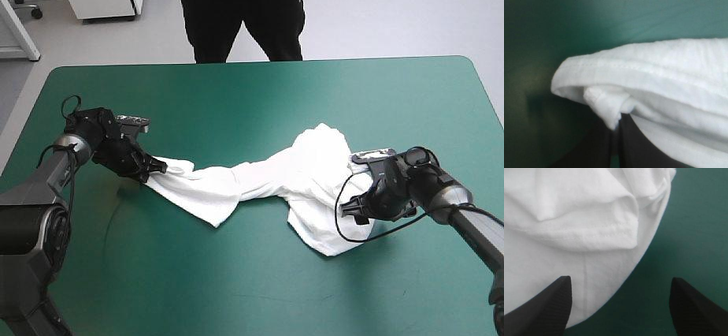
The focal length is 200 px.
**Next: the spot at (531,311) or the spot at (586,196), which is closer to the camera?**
the spot at (531,311)

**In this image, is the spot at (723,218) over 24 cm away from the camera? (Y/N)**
N

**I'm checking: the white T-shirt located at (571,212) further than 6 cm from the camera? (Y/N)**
Y

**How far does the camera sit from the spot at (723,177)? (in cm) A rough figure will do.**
14 cm

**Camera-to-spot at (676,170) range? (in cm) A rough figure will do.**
13 cm

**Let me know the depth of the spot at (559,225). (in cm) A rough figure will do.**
13 cm

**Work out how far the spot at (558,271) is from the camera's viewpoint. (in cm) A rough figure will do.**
14 cm

